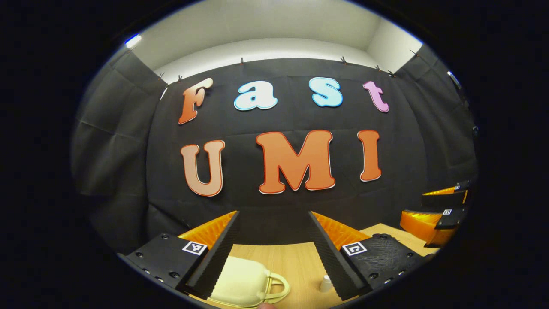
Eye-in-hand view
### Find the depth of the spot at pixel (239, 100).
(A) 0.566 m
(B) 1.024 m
A

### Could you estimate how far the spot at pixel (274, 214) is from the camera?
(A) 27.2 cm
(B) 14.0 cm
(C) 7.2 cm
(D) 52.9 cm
D

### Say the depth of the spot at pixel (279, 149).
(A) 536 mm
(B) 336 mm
A

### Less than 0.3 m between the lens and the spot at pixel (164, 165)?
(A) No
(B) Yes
A

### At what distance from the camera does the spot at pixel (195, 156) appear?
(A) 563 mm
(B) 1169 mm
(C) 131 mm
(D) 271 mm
A

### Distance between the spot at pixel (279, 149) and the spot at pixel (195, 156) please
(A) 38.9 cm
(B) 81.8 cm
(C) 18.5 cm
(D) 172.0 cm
A

